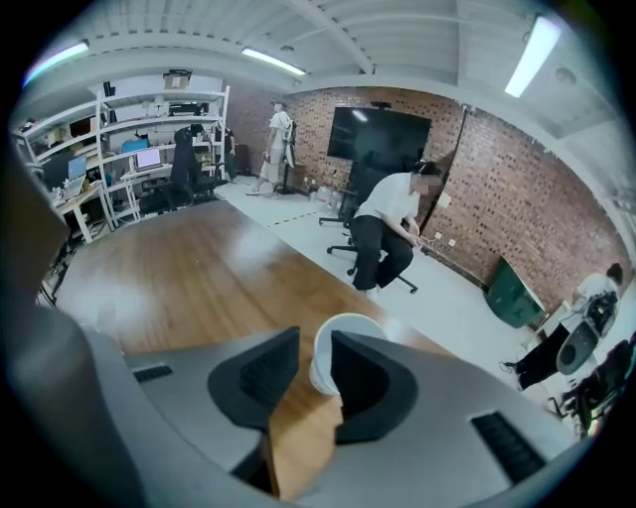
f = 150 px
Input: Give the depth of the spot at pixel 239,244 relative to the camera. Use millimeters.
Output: The camera is 332 millimeters from the spot at pixel 239,244.
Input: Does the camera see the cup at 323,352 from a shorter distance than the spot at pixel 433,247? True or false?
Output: True
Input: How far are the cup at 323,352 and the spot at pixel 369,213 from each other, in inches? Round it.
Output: 47 inches
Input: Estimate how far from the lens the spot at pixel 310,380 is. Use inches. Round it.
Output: It's about 6 inches away.
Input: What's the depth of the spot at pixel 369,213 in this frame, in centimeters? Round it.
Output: Around 119 centimeters.
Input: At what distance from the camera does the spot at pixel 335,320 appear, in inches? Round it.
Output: 5 inches from the camera.
